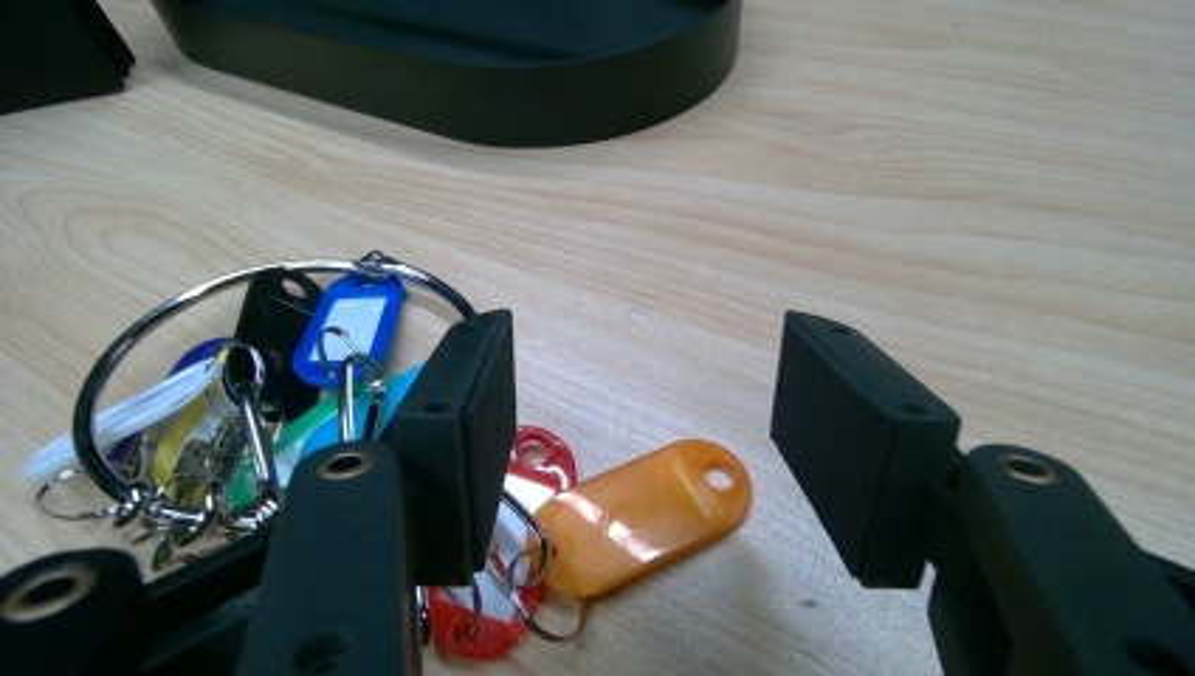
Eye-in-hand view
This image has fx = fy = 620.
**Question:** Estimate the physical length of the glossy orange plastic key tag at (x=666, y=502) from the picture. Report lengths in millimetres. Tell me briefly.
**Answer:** Somewhere around 43 mm.

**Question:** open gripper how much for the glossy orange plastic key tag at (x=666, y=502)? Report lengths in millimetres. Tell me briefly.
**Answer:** About 21 mm, judging by the image.

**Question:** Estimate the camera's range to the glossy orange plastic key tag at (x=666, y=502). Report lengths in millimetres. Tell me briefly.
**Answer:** The glossy orange plastic key tag at (x=666, y=502) sits about 123 mm away.

